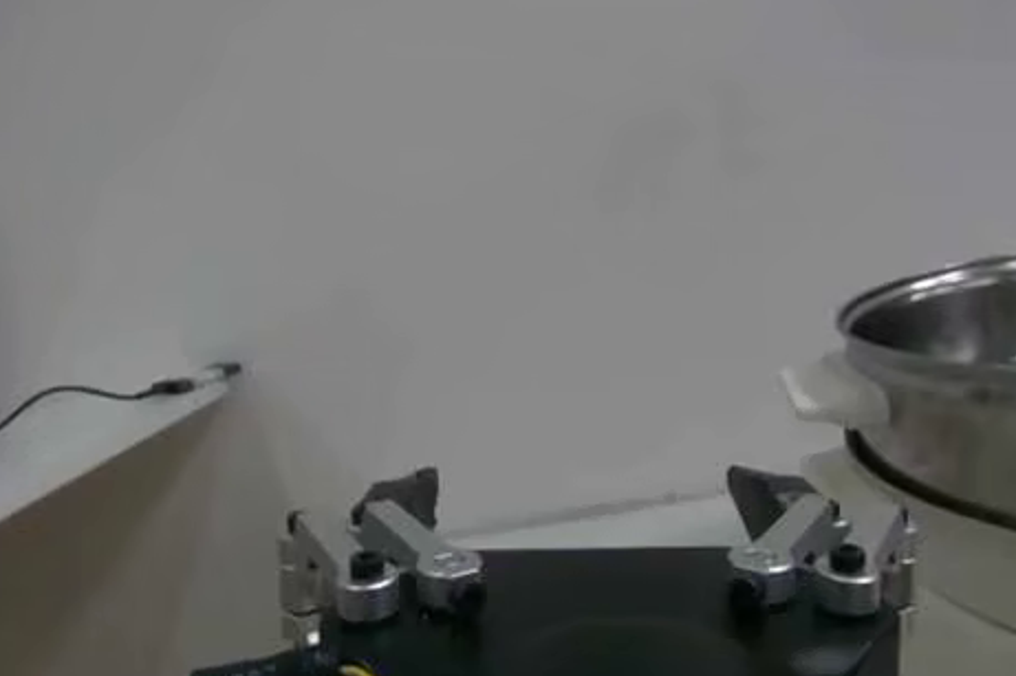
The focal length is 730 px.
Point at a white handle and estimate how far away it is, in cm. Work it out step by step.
Pixel: (831, 393)
Edge pixels: (793, 410), (873, 383)
Span in the image = sqrt((873 - 793)^2 + (410 - 383)^2) = 84 px
Actual span: about 4.1 cm
Depth = focal length * actual span / span in the image = 730 * 4.1 / 84 = 35.6 cm
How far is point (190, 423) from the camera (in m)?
0.728
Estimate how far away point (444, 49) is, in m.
0.668
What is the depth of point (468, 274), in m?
0.699
